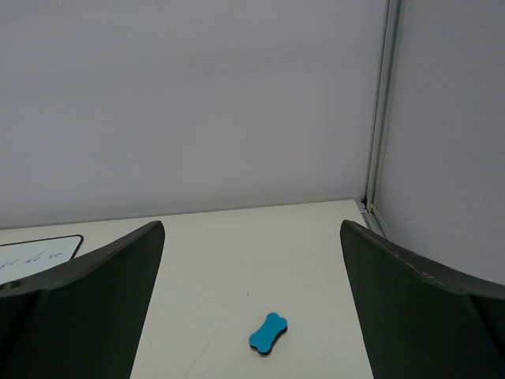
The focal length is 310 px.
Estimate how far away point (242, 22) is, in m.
0.644
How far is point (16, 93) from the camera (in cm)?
72.0
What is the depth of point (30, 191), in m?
0.858
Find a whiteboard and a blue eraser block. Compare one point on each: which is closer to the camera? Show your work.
Whiteboard: pixel (24, 260), depth ~ 78.2 cm
Blue eraser block: pixel (262, 339), depth ~ 51.9 cm
Compare the depths: 51.9 < 78.2
Closer: blue eraser block
